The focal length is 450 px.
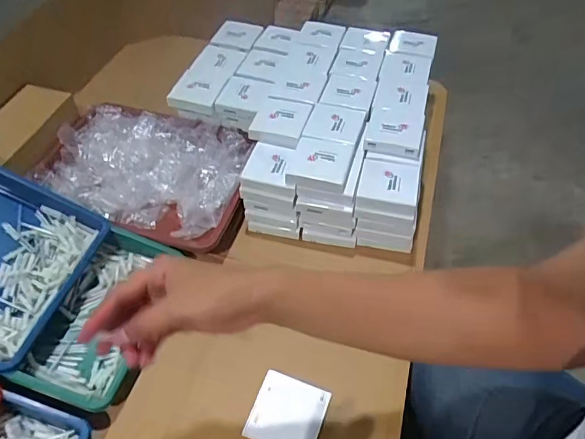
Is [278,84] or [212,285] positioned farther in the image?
[278,84]

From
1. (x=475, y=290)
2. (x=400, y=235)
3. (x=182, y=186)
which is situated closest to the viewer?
(x=475, y=290)

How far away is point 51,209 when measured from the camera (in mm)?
651

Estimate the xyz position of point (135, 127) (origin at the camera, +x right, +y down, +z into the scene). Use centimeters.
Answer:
(-27.4, -16.1, 79.1)

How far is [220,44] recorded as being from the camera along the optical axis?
0.854 metres

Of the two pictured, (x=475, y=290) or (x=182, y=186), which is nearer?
(x=475, y=290)

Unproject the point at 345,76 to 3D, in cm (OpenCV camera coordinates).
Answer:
(9.0, -24.2, 76.8)

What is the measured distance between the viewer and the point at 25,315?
1.891ft

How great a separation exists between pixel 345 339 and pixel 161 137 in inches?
20.47

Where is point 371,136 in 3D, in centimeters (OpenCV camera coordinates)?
(12.1, -12.7, 69.9)

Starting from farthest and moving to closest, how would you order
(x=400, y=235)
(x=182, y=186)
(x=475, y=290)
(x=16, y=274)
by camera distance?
1. (x=182, y=186)
2. (x=400, y=235)
3. (x=16, y=274)
4. (x=475, y=290)

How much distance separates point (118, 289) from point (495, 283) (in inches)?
13.05

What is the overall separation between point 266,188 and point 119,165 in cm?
27.2

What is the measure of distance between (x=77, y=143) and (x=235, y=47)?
1.089 ft

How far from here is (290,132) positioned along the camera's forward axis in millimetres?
705

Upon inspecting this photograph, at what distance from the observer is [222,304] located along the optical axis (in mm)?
402

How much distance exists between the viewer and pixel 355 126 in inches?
28.01

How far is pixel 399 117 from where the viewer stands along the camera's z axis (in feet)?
2.382

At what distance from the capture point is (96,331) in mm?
392

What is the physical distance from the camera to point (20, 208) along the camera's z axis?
64.2 cm

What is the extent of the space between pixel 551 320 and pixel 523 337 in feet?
0.093

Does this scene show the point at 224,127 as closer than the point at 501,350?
No

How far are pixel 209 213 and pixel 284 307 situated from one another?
36.3cm
